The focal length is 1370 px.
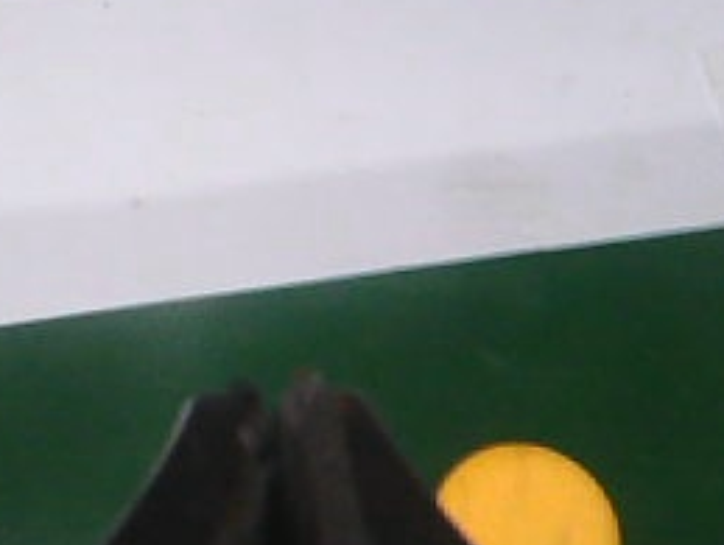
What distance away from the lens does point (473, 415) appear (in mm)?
368

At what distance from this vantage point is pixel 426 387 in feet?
1.215

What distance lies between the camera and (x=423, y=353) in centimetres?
37.4

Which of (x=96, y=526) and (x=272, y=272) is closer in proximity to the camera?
(x=96, y=526)

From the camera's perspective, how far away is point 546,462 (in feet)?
1.099

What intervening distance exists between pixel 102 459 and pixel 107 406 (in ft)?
0.047

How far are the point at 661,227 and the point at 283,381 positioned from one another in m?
0.166

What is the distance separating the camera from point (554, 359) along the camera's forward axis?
37.6cm

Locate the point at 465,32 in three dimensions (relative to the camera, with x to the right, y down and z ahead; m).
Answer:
(0.038, -0.089, 0.504)

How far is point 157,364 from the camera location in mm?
367

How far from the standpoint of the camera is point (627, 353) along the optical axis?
1.242 ft

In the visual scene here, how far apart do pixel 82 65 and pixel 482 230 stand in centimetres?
15.5

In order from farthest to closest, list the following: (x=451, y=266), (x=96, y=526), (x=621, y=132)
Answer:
(x=621, y=132) → (x=451, y=266) → (x=96, y=526)

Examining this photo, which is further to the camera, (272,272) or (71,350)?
(272,272)

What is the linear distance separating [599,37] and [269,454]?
0.418 meters

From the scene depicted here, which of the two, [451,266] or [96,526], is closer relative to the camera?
[96,526]

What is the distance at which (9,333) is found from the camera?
368 mm

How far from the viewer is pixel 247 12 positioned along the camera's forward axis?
502mm

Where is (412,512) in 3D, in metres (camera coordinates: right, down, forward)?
(0.003, 0.016, 0.097)

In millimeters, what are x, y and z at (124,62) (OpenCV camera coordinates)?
(-86, -76, 488)

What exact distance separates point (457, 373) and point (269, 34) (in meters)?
0.179

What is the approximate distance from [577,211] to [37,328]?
19.5cm

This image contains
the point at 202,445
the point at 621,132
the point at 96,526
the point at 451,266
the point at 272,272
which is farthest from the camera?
the point at 621,132
